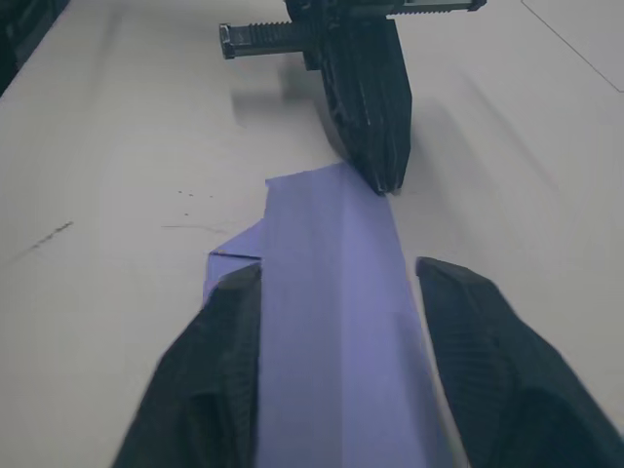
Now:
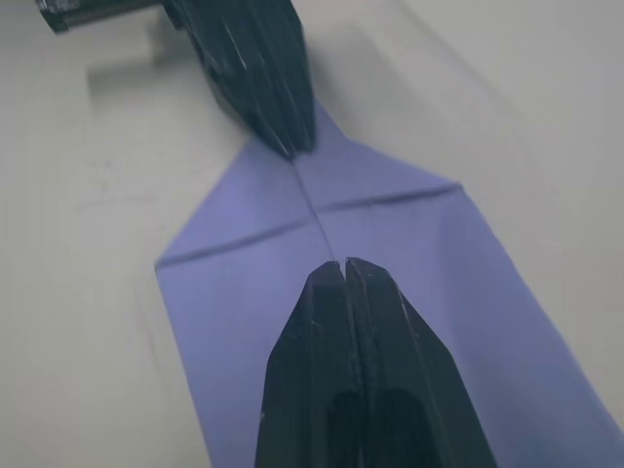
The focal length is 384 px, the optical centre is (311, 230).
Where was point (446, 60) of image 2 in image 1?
[507, 145]
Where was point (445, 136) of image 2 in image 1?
[498, 209]
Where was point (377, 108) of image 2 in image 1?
[447, 173]
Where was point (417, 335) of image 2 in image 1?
on the gripper
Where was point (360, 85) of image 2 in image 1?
[434, 150]
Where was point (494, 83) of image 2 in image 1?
[544, 174]
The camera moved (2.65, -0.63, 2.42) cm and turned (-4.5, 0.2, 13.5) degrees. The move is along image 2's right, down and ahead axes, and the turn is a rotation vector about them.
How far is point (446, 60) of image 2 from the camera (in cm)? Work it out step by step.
In image 1: (507, 145)
Lens distortion: small
Without the rotation = (507, 145) rotated by (4.5, -0.2, -13.5) degrees = (481, 68)
Shift in x = 481 - 446 = 35 px
Pixels from centre = 481 - 311 = 170 px
Depth = (focal length * move right - pixels from centre * move ahead) / shift = (384 * 2.65 - 170 * 2.42) / 35 = (1017.6 - 411.4) / 35 = 606.2 / 35 = 17.3 cm
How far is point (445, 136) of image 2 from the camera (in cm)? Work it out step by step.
In image 1: (498, 209)
Lens distortion: small
Without the rotation = (498, 209) rotated by (4.5, -0.2, -13.5) degrees = (485, 135)
Shift in x = 485 - 445 = 40 px
Pixels from centre = 485 - 311 = 174 px
Depth = (focal length * move right - pixels from centre * move ahead) / shift = (384 * 2.65 - 174 * 2.42) / 40 = (1017.6 - 421.08) / 40 = 596.52 / 40 = 14.9 cm
